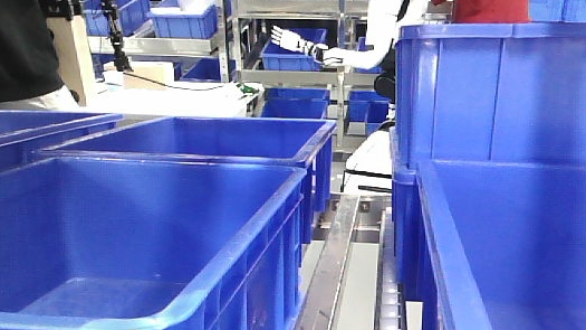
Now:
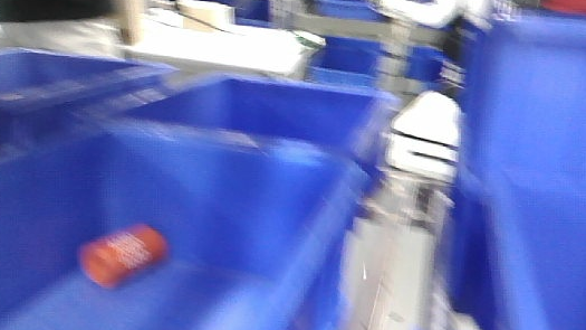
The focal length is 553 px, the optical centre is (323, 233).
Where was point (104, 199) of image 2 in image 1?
[60, 224]
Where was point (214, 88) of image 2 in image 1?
[161, 126]
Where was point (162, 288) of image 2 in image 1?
[122, 302]
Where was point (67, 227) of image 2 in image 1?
[25, 250]
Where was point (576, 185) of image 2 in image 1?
[494, 165]
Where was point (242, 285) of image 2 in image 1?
hidden
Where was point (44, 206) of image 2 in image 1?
[1, 227]
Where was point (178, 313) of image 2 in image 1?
hidden
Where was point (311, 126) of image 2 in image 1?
[259, 155]
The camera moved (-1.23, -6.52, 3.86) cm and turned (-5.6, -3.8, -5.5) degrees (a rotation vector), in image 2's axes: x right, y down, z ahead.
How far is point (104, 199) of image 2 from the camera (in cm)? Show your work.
Same point in image 1: (60, 224)
Lens distortion: small
With the camera's turn undone = (60, 224) rotated by (5.6, 3.8, 5.5) degrees = (106, 148)
Disparity in y = 148 − 199 = -51 px
Pixels from centre = 148 − 233 = -85 px
Depth = (focal length × move down − pixels from centre × move ahead) / disparity = (553 × (-6.52) − (-85) × 3.86) / (-51) = (-3605.56 − (-328.1)) / (-51) = -3277.46 / (-51) = 64.3 cm
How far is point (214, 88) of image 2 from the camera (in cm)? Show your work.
Same point in image 1: (161, 126)
Lens distortion: small
With the camera's turn undone = (161, 126) rotated by (5.6, 3.8, 5.5) degrees = (210, 57)
Disparity in y = 57 − 88 = -31 px
Pixels from centre = 57 − 233 = -176 px
Depth = (focal length × move down − pixels from centre × move ahead) / disparity = (553 × (-6.52) − (-176) × 3.86) / (-31) = (-3605.56 − (-679.36)) / (-31) = -2926.2 / (-31) = 94.4 cm
